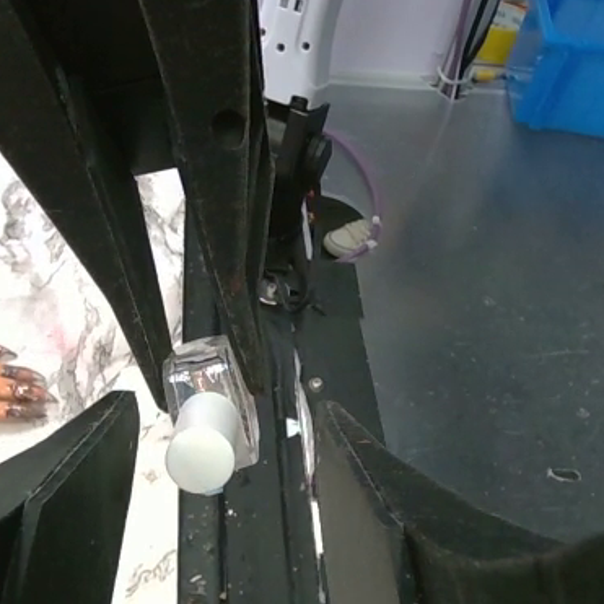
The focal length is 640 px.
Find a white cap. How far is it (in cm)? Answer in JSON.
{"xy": [201, 453], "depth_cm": 13.9}
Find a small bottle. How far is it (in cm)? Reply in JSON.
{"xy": [212, 407], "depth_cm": 15.3}
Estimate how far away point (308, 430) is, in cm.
47.9
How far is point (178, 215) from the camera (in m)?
0.614
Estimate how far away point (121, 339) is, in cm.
51.7
